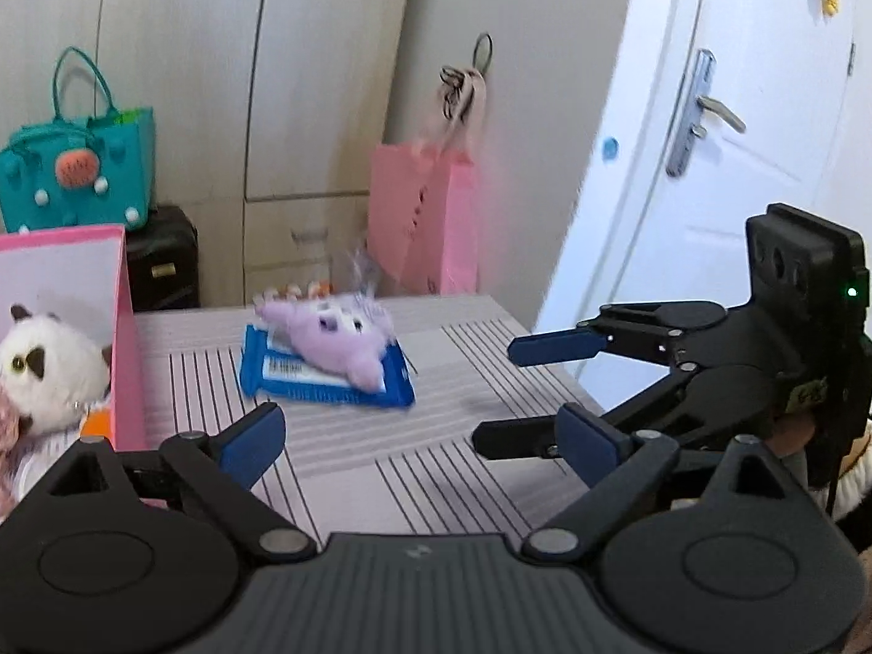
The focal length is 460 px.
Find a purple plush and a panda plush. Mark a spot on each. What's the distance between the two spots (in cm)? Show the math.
Purple plush: pixel (336, 342), depth ~ 31.7 cm
Panda plush: pixel (47, 363), depth ~ 20.9 cm
Offset across the image ~ 16.7 cm
Depth offset = 31.7 - 20.9 = 10.8 cm
Total distance = sqrt(offset across the image**2 + depth offset**2) = sqrt(16.7**2 + 10.8**2) = 19.9 cm
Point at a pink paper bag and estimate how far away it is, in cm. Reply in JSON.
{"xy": [425, 215], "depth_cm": 83.1}
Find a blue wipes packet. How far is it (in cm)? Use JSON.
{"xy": [299, 379], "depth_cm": 31.6}
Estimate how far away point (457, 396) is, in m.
0.369
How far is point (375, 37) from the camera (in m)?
0.964
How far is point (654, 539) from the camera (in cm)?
5.5
